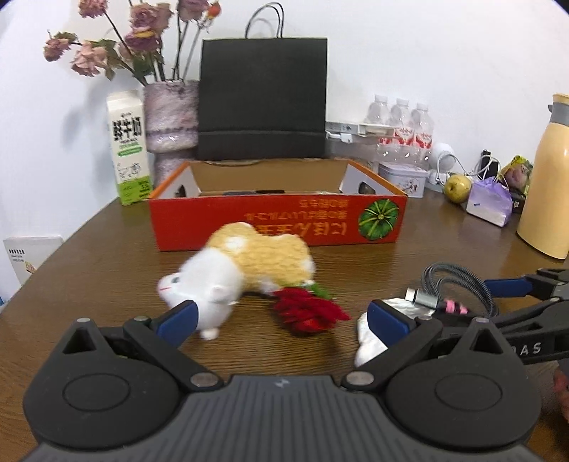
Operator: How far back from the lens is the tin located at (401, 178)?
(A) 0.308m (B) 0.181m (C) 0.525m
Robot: C
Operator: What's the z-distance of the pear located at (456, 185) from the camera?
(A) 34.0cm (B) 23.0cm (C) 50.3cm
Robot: C
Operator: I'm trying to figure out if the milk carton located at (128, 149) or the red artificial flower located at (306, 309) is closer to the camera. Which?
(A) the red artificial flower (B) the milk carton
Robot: A
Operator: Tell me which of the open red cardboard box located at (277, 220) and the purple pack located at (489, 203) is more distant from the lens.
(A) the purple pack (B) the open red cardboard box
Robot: A
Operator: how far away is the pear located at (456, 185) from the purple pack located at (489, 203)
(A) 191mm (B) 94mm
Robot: B
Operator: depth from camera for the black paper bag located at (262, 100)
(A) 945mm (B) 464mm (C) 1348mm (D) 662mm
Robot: B
